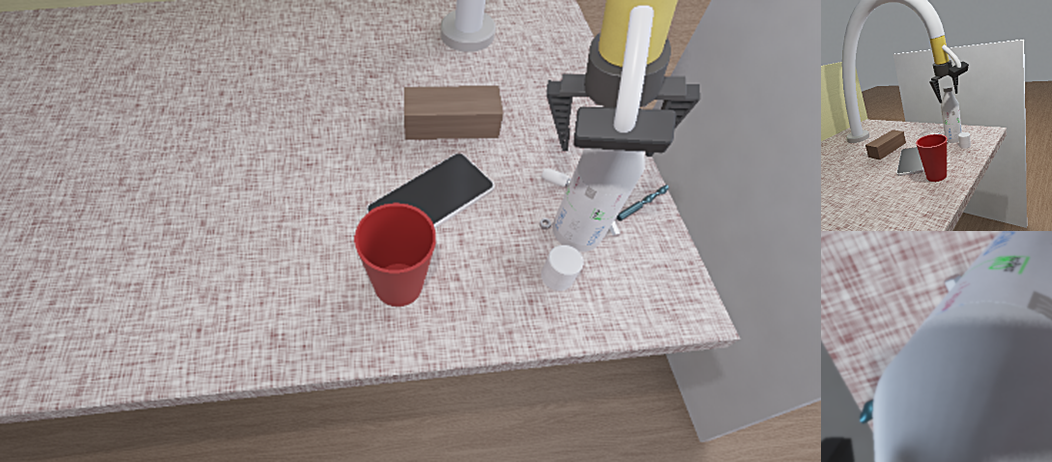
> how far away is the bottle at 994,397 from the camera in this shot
11.1 cm.
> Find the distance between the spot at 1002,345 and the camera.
Roughly 11.9 cm.
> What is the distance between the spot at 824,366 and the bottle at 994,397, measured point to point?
Just about 75.4 cm.
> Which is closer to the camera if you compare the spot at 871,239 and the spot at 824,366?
I'd say the spot at 871,239.
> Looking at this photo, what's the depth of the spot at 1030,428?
11.0 cm.
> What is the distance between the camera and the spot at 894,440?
11.4 cm from the camera.
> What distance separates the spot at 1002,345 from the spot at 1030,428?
About 2.1 cm, straight-line.
